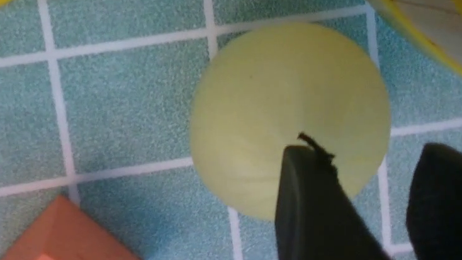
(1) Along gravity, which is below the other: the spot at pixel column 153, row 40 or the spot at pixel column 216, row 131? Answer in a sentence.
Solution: It's the spot at pixel column 153, row 40.
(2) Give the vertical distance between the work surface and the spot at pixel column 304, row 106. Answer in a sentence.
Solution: Its height is 1.4 in.
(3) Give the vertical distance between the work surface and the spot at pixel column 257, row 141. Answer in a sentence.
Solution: It's 1.5 in up.
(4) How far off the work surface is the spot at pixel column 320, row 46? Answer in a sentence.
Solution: Its height is 1.1 in.
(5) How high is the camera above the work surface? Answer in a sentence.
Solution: It's 6.7 in up.
